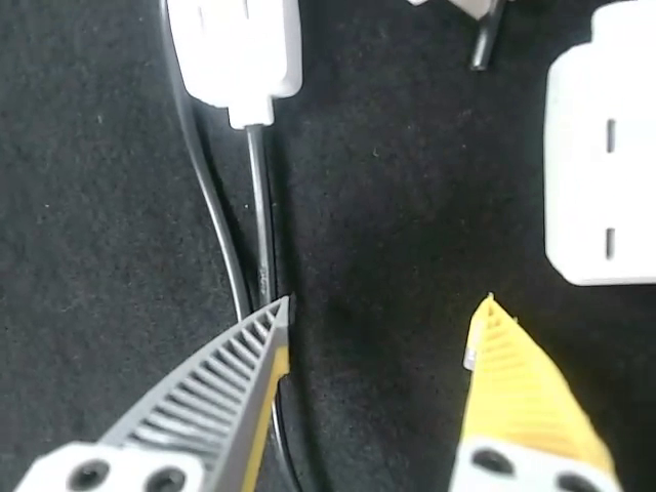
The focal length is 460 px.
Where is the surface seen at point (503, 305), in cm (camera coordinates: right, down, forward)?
(4.5, 1.5, 11.9)

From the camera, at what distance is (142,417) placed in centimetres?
8.4

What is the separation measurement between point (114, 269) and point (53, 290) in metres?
0.03

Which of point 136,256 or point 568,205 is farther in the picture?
point 136,256

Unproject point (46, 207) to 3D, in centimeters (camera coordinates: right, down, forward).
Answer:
(-9.1, -1.3, 15.0)

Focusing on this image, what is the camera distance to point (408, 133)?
0.396 feet

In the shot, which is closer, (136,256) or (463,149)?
(463,149)

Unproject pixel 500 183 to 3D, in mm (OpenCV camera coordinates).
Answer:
(44, -16, 117)

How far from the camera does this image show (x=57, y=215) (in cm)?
14.9

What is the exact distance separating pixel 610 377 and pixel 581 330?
0.044ft

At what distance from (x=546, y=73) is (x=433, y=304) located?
64 millimetres

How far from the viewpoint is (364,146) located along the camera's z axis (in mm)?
124

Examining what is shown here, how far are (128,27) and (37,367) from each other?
0.12 metres

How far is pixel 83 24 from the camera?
0.14 m

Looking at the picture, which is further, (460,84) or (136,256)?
(136,256)

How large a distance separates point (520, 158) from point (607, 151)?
21 millimetres

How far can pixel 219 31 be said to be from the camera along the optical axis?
112 millimetres

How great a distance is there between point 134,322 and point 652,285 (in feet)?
0.47

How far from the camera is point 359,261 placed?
0.13 metres

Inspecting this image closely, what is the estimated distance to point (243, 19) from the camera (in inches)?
4.33

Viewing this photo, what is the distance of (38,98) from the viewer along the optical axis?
14.7 centimetres
